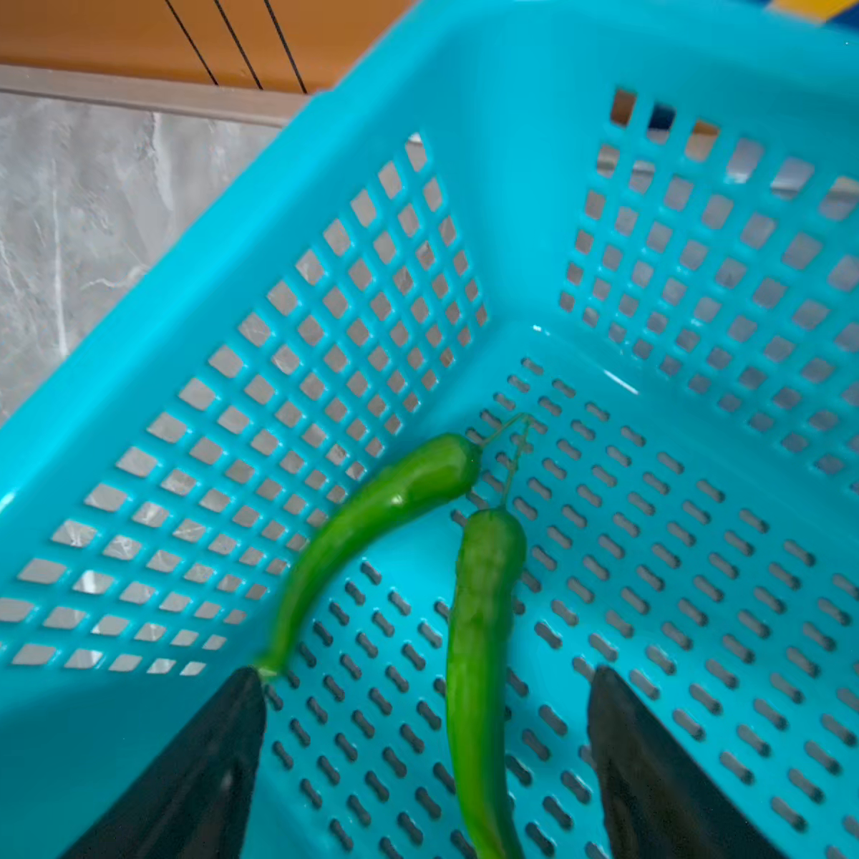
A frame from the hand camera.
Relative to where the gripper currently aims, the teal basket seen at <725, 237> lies 7.8 centimetres to the right and 7.2 centimetres up.
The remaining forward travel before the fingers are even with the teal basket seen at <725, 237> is 7.0 centimetres.
